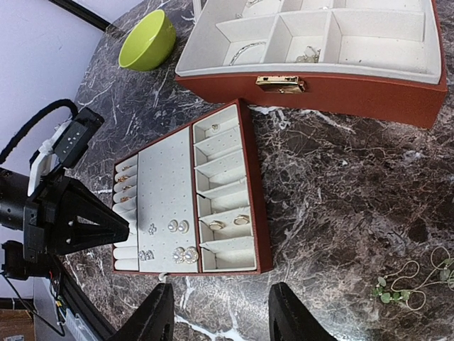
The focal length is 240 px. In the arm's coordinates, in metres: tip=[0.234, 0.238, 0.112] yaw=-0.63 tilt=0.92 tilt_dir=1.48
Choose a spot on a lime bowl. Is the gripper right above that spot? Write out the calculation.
Lime bowl: at (157, 45)
Going straight down, the gripper lands at: (296, 269)
Offset right in the image ≈ -0.154 m
Offset up in the image ≈ 0.289 m
Image right, in the arm's axes = (cos(yaw), sin(yaw)) = (cos(-0.63), sin(-0.63)) = (0.808, -0.589)
Image up, in the arm's axes = (-sin(yaw), cos(yaw)) = (0.589, 0.808)
Move = offset right * image right + offset up * image up = -0.154 * (0.808, -0.589) + 0.289 * (0.589, 0.808) = (0.046, 0.324) m
New position = tip + move = (0.234, 0.238) + (0.046, 0.324) = (0.280, 0.562) m
Distance to move = sqrt(0.046^2 + 0.324^2) = 0.327 m
Lined up (within 0.02 m)? 0.327 >= 0.02, so no
